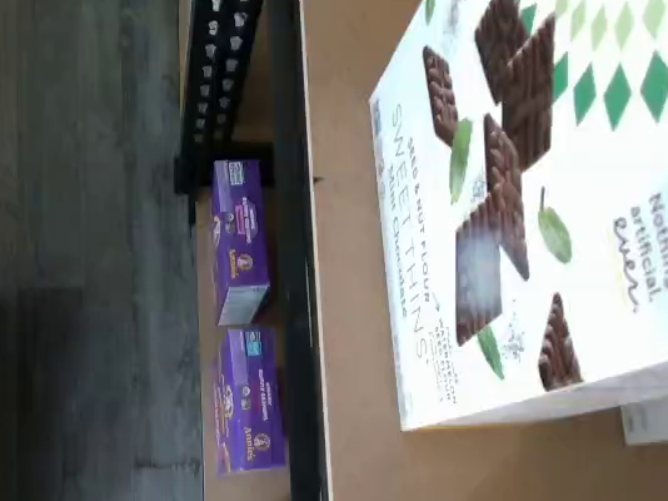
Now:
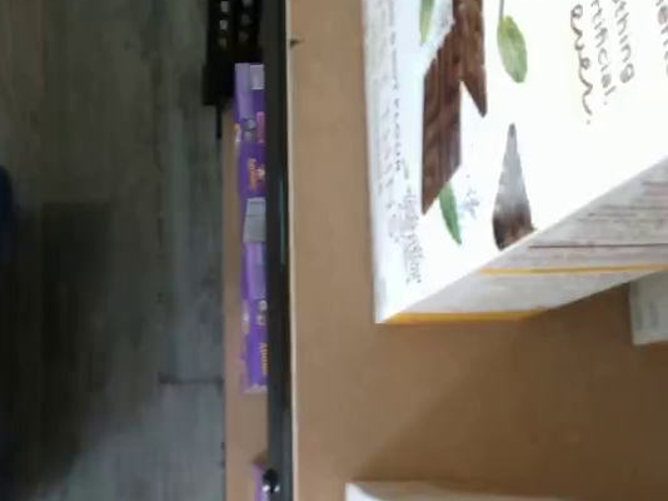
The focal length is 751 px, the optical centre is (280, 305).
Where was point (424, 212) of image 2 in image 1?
[460, 344]
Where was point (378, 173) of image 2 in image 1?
[401, 298]
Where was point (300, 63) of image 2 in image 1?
[323, 197]
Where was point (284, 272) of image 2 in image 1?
[312, 383]
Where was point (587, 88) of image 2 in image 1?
[632, 284]
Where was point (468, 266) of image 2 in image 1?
[511, 398]
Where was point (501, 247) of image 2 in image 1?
[547, 389]
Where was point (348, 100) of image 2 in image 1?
[366, 230]
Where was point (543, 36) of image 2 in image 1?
[586, 233]
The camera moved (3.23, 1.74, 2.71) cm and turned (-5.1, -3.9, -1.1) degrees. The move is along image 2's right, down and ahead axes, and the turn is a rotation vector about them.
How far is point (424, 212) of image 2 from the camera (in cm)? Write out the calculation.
Match in image 1: (460, 344)
Lens distortion: small
Without the rotation = (460, 344) rotated by (5.1, 3.9, 1.1) degrees = (515, 281)
Shift in x = 515 - 424 = 91 px
Pixels from centre = 515 - 280 = 235 px
Depth = (focal length × move right - pixels from centre × move ahead) / shift = (751 × 3.23 - 235 × 2.71) / 91 = (2425.73 - 636.85) / 91 = 1788.88 / 91 = 19.7 cm
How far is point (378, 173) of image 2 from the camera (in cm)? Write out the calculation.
Match in image 1: (401, 298)
Lens distortion: small
Without the rotation = (401, 298) rotated by (5.1, 3.9, 1.1) degrees = (456, 233)
Shift in x = 456 - 378 = 78 px
Pixels from centre = 456 - 280 = 176 px
Depth = (focal length × move right - pixels from centre × move ahead) / shift = (751 × 3.23 - 176 × 2.71) / 78 = (2425.73 - 476.96) / 78 = 1948.77 / 78 = 25.0 cm
